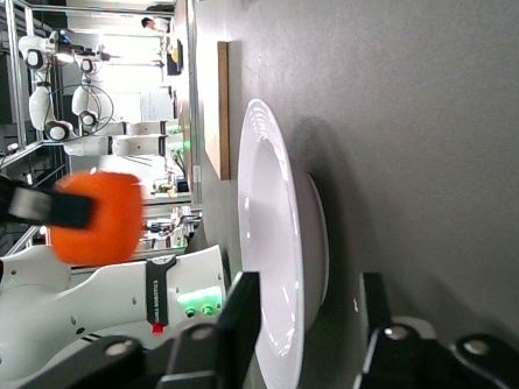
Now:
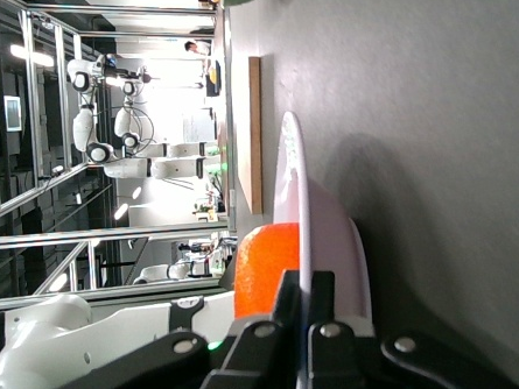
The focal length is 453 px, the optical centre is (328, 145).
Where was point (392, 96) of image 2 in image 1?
[325, 79]
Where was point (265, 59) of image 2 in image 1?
[232, 45]
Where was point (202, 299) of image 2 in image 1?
[174, 257]
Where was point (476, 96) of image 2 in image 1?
[364, 81]
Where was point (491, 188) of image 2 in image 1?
[370, 130]
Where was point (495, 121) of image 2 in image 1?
[371, 94]
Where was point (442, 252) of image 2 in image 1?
[350, 171]
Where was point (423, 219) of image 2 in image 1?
[341, 154]
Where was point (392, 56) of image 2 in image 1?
[326, 54]
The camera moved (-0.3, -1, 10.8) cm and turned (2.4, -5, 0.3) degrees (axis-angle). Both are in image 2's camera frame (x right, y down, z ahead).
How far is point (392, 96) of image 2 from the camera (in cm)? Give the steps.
In image 1: (325, 79)
Lens distortion: small
Corrected for the turn = (325, 79) rotated by (-2.4, 5, -0.3) degrees = (364, 98)
Shift in x = 364 - 392 = -28 px
Pixels from centre = 364 - 328 = 36 px
Depth = (focal length * move right - pixels from centre * move ahead) / shift = (453 * (-0.3) - 36 * 10.8) / (-28) = (-135.9 - 388.8) / (-28) = -524.7 / (-28) = 18.7 cm
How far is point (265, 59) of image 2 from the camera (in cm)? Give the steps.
In image 1: (232, 45)
Lens distortion: small
Corrected for the turn = (232, 45) rotated by (-2.4, 5, -0.3) degrees = (273, 66)
Shift in x = 273 - 265 = 8 px, too small to triangulate
Estimated depth: about 57.1 cm
